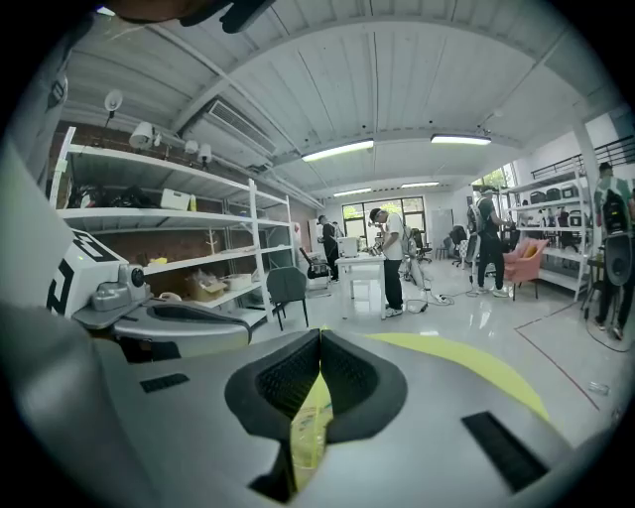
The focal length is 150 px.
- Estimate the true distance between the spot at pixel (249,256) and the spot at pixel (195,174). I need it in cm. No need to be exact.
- 169 cm
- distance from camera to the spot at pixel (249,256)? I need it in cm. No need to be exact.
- 259 cm
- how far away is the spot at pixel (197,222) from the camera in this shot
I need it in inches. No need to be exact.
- 54 in
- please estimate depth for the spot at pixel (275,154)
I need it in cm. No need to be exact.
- 267 cm
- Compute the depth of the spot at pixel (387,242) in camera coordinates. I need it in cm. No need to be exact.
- 179 cm
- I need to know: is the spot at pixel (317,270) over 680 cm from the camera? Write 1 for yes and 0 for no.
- 0
